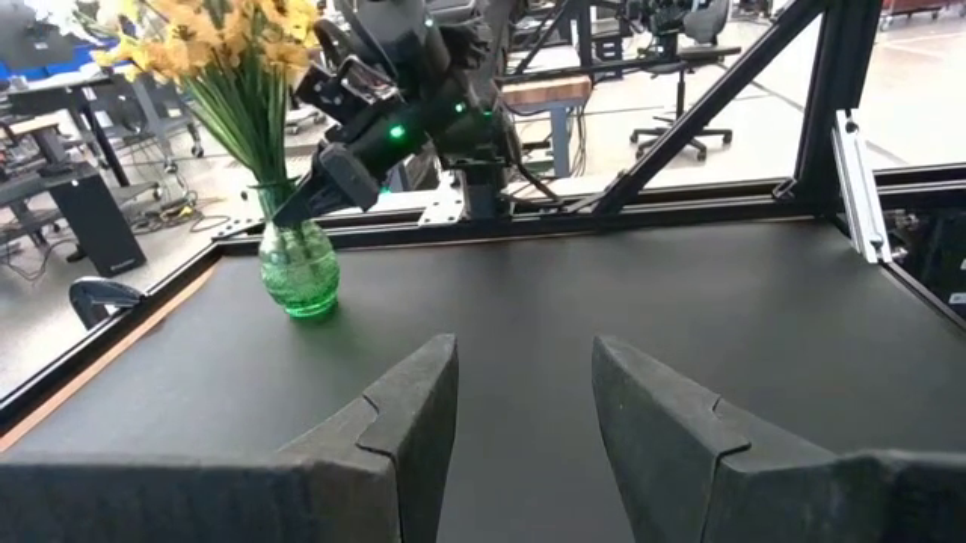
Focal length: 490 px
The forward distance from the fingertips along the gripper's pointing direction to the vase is 0.321 m.
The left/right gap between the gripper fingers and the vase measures 0.181 m left.
